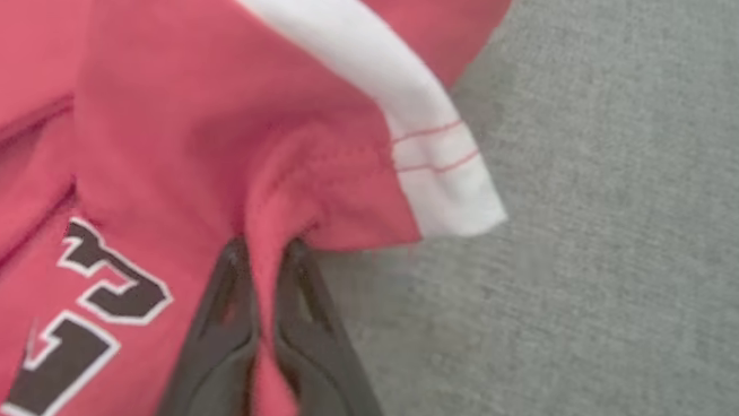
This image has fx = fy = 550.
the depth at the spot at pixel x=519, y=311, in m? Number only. 0.110
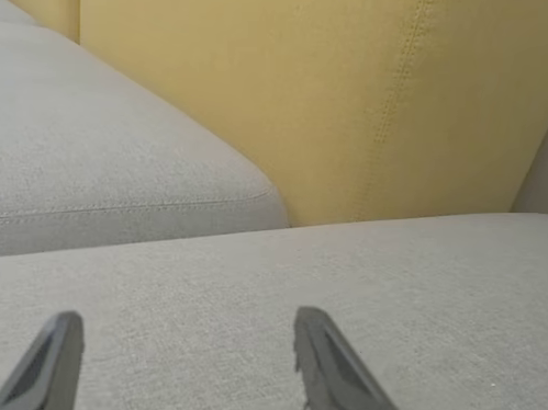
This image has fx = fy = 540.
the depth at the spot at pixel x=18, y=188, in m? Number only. 0.475
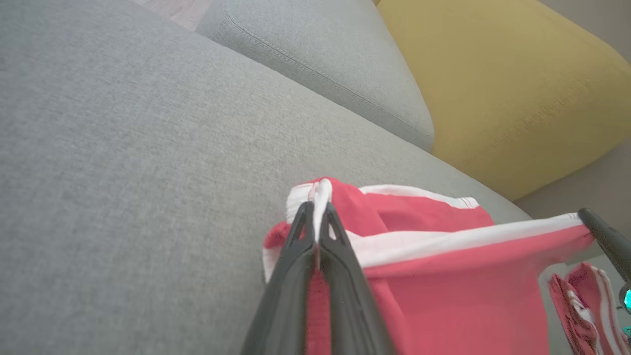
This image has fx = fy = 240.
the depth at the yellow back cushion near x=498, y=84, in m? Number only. 0.545
